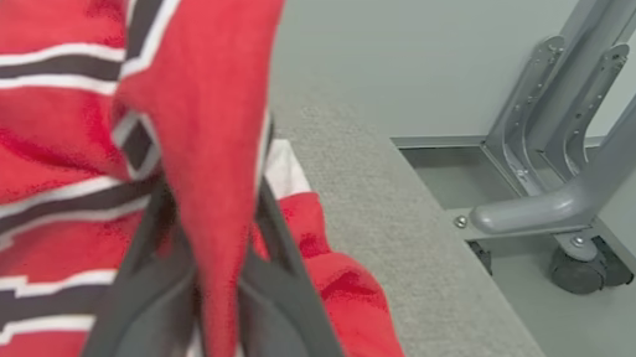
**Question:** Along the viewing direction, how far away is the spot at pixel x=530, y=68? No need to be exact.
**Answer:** 82 cm

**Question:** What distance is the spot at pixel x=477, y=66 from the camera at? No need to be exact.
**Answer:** 81 cm

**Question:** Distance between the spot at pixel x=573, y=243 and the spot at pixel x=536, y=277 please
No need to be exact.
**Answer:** 5 cm

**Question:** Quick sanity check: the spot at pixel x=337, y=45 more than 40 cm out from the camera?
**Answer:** yes

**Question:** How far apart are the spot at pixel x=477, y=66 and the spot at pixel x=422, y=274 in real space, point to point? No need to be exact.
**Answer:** 57 cm

